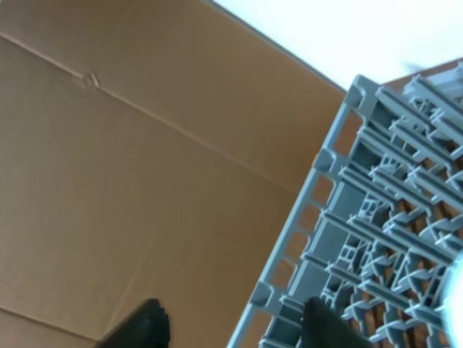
Camera view: the grey dish rack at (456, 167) left or right of the gripper? -> right
What's the approach distance from the fingertips to the grey dish rack? Say it as you would aloud. -> twenty-six centimetres
